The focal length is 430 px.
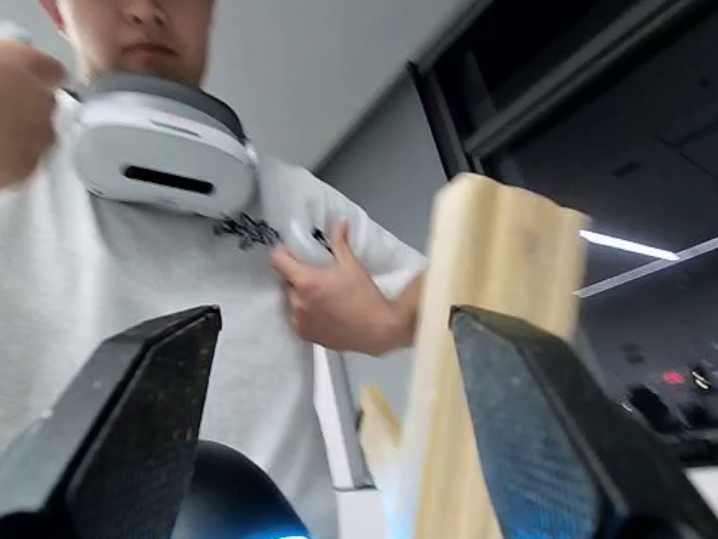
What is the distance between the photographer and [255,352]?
417mm

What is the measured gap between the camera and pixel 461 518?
0.362 feet

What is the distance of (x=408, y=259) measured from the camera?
0.548m

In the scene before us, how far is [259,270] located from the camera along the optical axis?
0.452 metres

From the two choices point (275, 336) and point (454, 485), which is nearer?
point (454, 485)

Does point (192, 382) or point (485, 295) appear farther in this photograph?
point (485, 295)

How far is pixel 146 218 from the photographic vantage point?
1.321 feet

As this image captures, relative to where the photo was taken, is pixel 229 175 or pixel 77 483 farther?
pixel 229 175

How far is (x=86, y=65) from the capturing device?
419 mm

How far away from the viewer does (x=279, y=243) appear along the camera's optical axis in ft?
1.551

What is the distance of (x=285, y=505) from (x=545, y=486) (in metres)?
0.169

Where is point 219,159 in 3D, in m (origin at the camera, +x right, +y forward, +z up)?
(-0.116, 0.364, 0.091)

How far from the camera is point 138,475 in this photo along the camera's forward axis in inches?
2.55

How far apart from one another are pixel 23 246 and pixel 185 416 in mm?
352

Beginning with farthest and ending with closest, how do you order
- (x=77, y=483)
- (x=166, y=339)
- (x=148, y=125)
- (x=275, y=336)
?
(x=275, y=336)
(x=148, y=125)
(x=166, y=339)
(x=77, y=483)

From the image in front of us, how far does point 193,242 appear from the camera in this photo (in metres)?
0.421

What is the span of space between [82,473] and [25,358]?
0.341 meters

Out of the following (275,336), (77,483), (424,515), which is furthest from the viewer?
(275,336)

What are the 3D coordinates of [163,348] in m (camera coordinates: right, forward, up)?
(-0.034, 0.074, -0.014)

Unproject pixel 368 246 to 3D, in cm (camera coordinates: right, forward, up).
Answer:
(1.1, 53.1, 2.7)

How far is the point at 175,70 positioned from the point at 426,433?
441 millimetres
